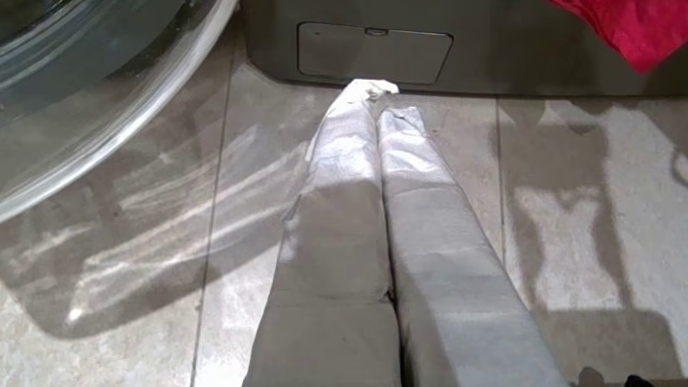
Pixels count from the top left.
<question>How far does the spot at pixel (602, 226) lie from the point of view of this shot (millimeters)? Answer in a sentence.</question>
<answer>The range from the camera to the spot at pixel (602, 226) is 737 millimeters.</answer>
<question>What's the range from the camera to the spot at pixel (159, 185) (millimeters)? Answer in a sentence.</question>
<answer>From the lens, the spot at pixel (159, 185) is about 718 millimeters away.</answer>
<question>For this image, determine the depth of the spot at pixel (410, 94). I need it in millimeters. Answer in a sentence.</question>
<answer>The spot at pixel (410, 94) lies at roughly 773 millimeters from the camera.</answer>
<question>Looking at this photo, what's the depth of the spot at pixel (281, 70) (millimeters)? Answer in a sentence.</question>
<answer>The distance from the camera to the spot at pixel (281, 70) is 731 millimeters.</answer>
<question>Tell me the distance from the viewpoint to the spot at pixel (249, 232). I need it in millimeters. Answer in a sentence.</question>
<answer>The range from the camera to the spot at pixel (249, 232) is 707 millimeters.</answer>
